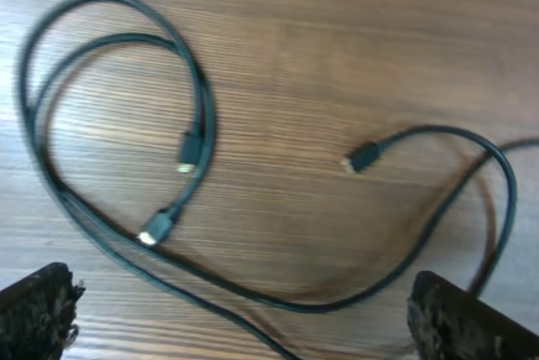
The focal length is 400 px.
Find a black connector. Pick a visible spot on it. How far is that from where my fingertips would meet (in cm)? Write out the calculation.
Where the fingertips would meet: at (242, 287), depth ~ 9.5 cm
Black connector: at (362, 157), depth ~ 28.0 cm
Ahead = object depth - fingertip depth = 28.0 - 9.5 = 18.5 cm
Right of the fingertips ~ 8.2 cm
Down from the fingertips ~ -2.5 cm
Straight-line distance = sqrt(ahead**2 + right**2 + down**2) = sqrt(18.5**2 + 8.2**2 + (-2.5)**2) = 20.4 cm
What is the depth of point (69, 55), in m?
0.27
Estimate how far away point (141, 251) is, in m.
0.28
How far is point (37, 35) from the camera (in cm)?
27.0
